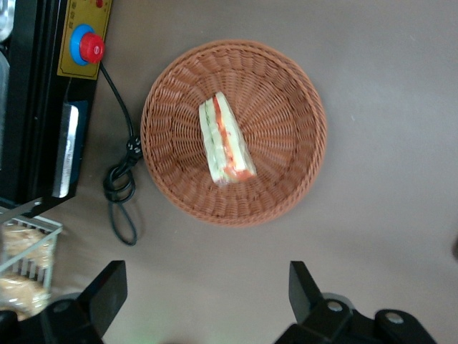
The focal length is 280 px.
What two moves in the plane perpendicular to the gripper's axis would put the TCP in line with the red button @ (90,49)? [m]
Move 0.189m to the left and 0.193m up.
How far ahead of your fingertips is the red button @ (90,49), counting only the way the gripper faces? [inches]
Around 10.7in to go.
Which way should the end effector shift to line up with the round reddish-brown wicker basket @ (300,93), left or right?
Right, no doubt.
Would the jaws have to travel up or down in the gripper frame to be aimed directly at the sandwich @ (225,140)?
It's up in the gripper's frame.
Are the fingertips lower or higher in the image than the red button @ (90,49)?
In the image, the fingertips appear lower than the red button @ (90,49).
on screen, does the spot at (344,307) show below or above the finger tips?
The spot at (344,307) appears below the finger tips in the picture.
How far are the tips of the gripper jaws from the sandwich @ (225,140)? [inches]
About 9.8in.
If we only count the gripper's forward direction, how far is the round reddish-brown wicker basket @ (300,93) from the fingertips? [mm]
276mm along the approach axis.
